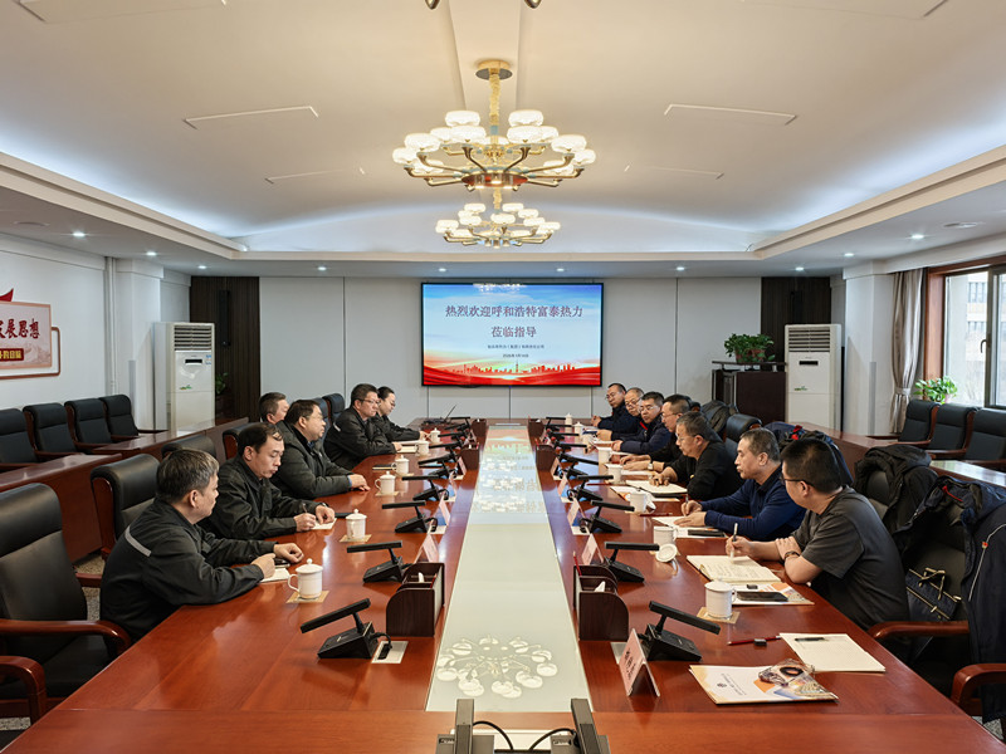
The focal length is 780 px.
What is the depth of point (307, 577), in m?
2.667
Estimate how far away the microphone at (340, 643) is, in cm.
223.3
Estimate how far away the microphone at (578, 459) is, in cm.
512.4
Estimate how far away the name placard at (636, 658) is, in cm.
202.5
